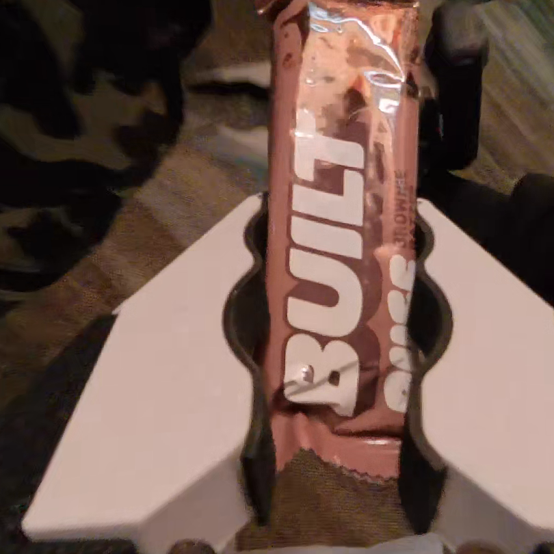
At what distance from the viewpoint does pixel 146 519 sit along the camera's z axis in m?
0.067

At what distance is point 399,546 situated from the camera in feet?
1.588

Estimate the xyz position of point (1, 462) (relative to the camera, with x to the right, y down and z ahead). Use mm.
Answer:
(-34, 23, 76)

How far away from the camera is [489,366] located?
0.082 meters

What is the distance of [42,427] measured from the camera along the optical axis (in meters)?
0.080

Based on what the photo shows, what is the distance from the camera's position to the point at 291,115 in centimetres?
12.6

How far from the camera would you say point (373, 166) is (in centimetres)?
12.0

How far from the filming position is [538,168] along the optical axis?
256.8 centimetres

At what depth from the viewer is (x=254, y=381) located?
0.274 ft

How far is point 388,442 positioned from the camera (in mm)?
110
